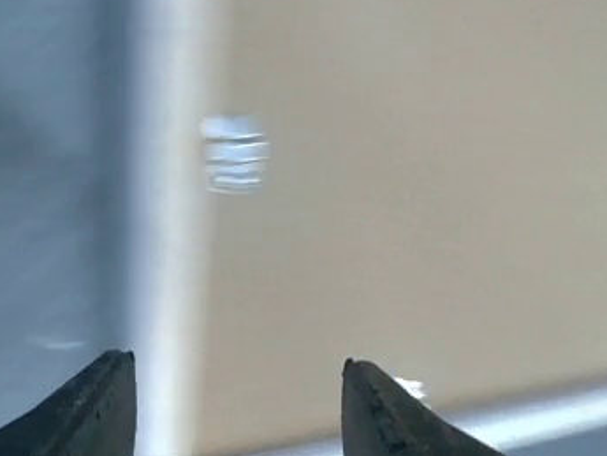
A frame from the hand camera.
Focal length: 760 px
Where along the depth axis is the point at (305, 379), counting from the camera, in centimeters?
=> 26.8
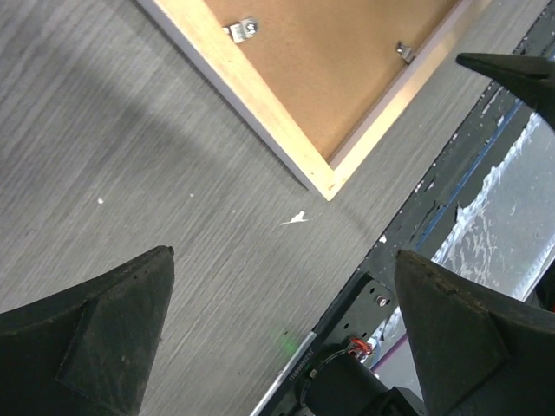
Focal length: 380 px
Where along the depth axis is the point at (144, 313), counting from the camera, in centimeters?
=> 12.1
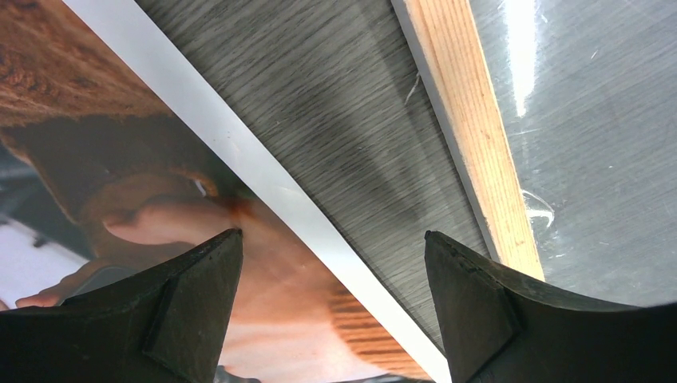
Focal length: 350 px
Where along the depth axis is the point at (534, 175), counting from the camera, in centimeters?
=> 14.7
